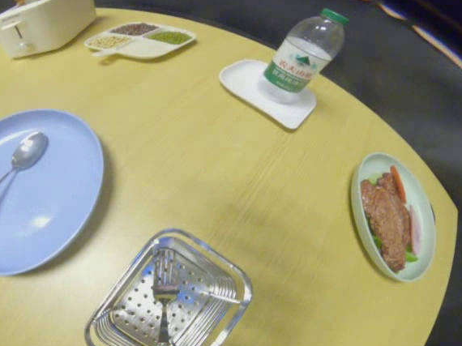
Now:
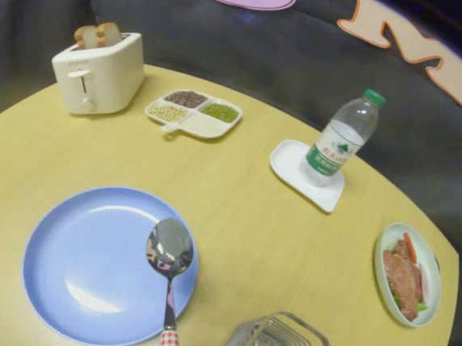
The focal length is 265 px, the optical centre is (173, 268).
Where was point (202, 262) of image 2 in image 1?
[126, 178]
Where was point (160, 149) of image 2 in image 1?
[95, 73]
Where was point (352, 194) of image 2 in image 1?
[324, 115]
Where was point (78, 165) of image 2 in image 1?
[11, 99]
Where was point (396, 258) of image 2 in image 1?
[379, 192]
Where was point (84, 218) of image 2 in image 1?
[5, 146]
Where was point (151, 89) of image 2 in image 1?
[100, 26]
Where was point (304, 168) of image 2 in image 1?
[264, 86]
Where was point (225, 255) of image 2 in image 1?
[151, 171]
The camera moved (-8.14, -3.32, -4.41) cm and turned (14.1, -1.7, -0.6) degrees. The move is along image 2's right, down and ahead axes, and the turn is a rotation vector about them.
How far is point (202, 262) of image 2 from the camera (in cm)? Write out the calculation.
In image 1: (126, 178)
Lens distortion: too large to triangulate
Estimated depth ≈ 33.1 cm
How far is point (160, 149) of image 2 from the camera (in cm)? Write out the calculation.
In image 1: (95, 73)
Lens distortion: too large to triangulate
Estimated depth ≈ 39.1 cm
